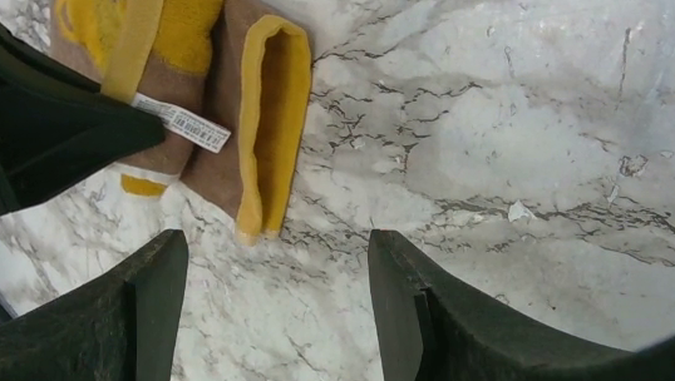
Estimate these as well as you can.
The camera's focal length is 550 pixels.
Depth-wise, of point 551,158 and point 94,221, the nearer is point 551,158.
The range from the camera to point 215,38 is 11.2 in.
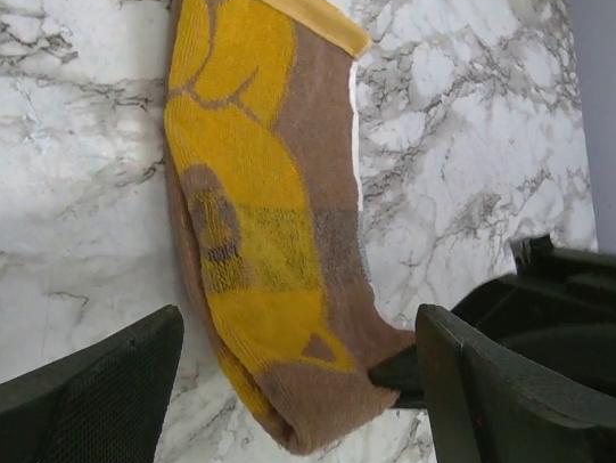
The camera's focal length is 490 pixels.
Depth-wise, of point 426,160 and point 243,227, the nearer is point 243,227.
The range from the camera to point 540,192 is 22.2 in.
